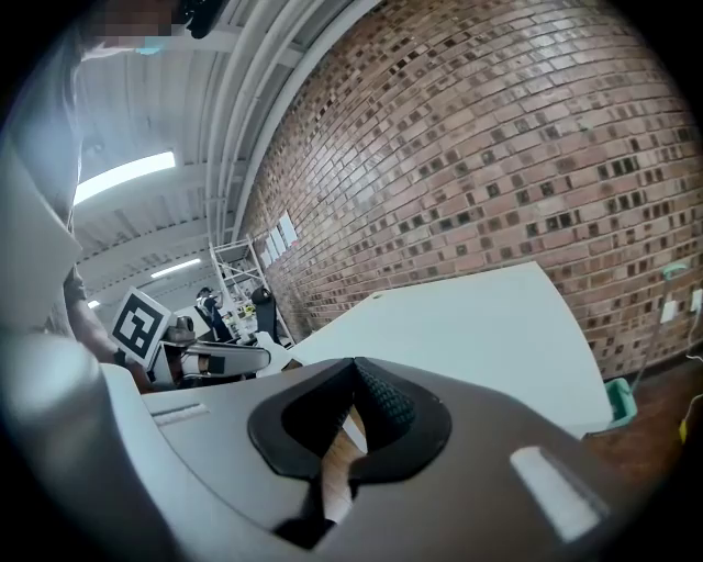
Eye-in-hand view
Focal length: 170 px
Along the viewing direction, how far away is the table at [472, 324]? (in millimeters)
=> I'd estimate 322 mm.
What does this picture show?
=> A fisheye view from a gripper shows its dark fingers near a white tabletop beside a brick wall, with a square black-and-white marker on a device to the left and a person in the background.
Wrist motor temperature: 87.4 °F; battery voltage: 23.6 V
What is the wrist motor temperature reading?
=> The wrist motor temperature is 87.4 °F.
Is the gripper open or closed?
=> The gripper looks closed or nearly closed, with its finger tips together.
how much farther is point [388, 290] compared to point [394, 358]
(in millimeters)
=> 576 mm more distance.
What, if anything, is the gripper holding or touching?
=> The gripper doesn't appear to be holding anything that can be clearly made out.
